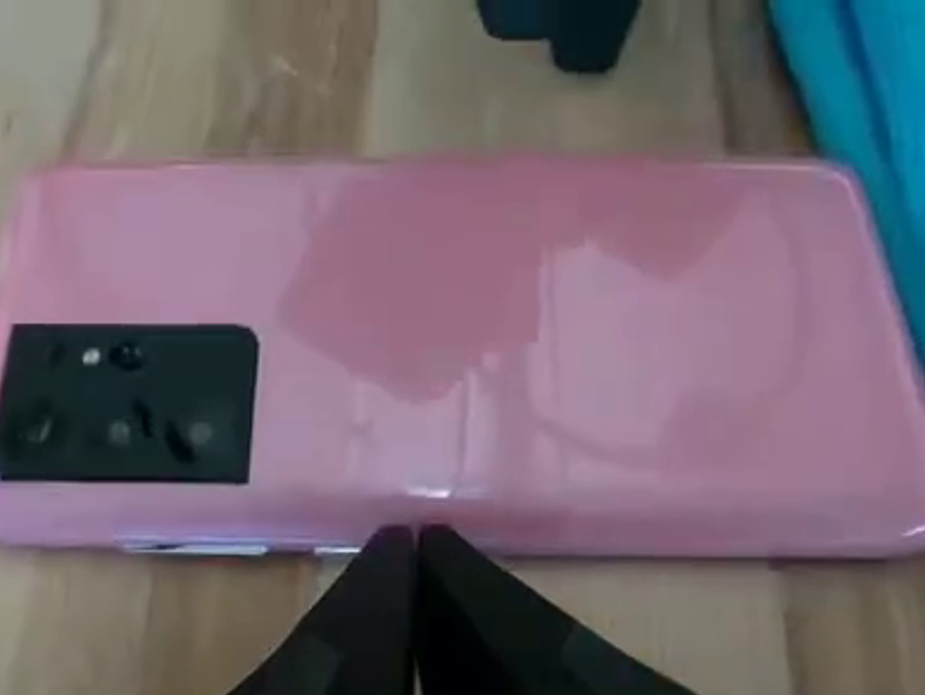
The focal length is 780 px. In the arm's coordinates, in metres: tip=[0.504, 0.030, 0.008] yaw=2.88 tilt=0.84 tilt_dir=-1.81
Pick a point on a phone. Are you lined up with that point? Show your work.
Phone: at (457, 358)
Going straight down, the gripper lands at: (421, 570)
Error right in the picture ≈ 0.006 m
Error up in the picture ≈ 0.034 m
Picture right, in the arm's axes = (cos(yaw), sin(yaw)) = (cos(2.88), sin(2.88)) = (-0.966, 0.259)
Picture up, in the arm's axes = (-sin(yaw), cos(yaw)) = (-0.259, -0.966)
Move = error right · picture right + error up · picture up = 0.006 · (-0.966, 0.259) + 0.034 · (-0.259, -0.966) = (-0.015, -0.031) m
New position = tip + move = (0.504, 0.030) + (-0.015, -0.031) = (0.489, -0.001) m
Length of the move = √((-0.015)² + (-0.031)²) = 0.034 m
Lined up (within 0.02 m)? 0.034 ≥ 0.02, so no
